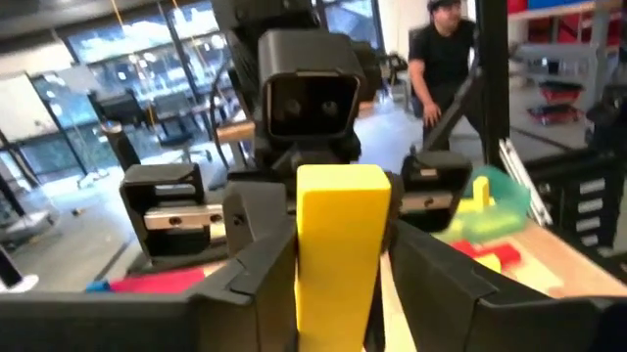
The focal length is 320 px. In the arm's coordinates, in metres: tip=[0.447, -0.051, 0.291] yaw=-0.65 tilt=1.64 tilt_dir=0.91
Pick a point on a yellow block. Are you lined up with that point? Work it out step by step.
Yellow block: at (343, 194)
Going straight down, the gripper lands at: (367, 318)
Offset right in the picture ~ 0.004 m
Offset up in the picture ~ -0.015 m (measured in the arm's xy plane; from this camera angle, the point appears above the landing spot)
Picture right, in the arm's axes = (cos(yaw), sin(yaw)) = (cos(-0.65), sin(-0.65)) = (0.796, -0.605)
Picture up, in the arm's axes = (-sin(yaw), cos(yaw)) = (0.605, 0.796)
Move = offset right * picture right + offset up * picture up = 0.004 * (0.796, -0.605) + (-0.015) * (0.605, 0.796) = (-0.006, -0.014) m
Target = tip + move = (0.447, -0.051) + (-0.006, -0.014) = (0.441, -0.065) m
Distance to move = sqrt((-0.006)**2 + (-0.014)**2) = 0.015 m
Lined up (within 0.02 m)? 0.015 < 0.02, so yes
